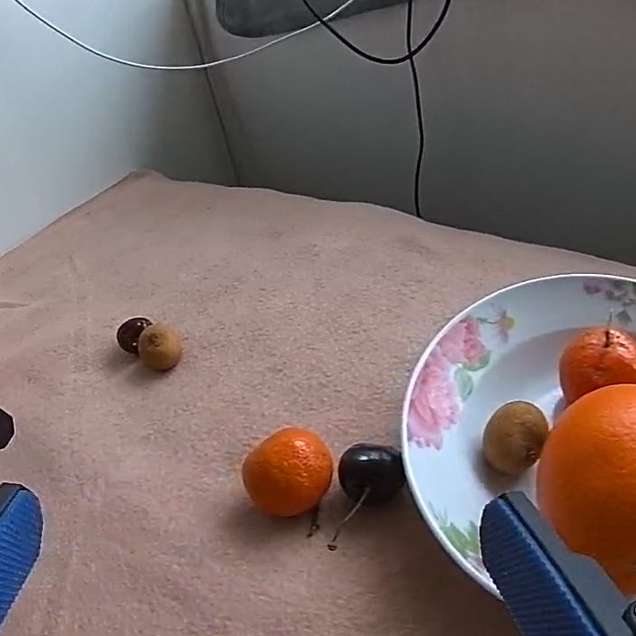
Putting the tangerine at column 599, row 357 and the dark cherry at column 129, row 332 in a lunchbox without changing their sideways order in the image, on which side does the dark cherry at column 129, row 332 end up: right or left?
left

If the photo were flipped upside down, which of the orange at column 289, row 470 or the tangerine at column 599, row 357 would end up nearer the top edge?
the orange

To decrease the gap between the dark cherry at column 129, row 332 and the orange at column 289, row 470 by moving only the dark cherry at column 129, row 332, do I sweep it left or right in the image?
right

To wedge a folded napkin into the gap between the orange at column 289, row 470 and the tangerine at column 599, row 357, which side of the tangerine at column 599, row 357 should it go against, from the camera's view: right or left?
left

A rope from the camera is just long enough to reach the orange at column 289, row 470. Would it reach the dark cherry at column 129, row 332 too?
no

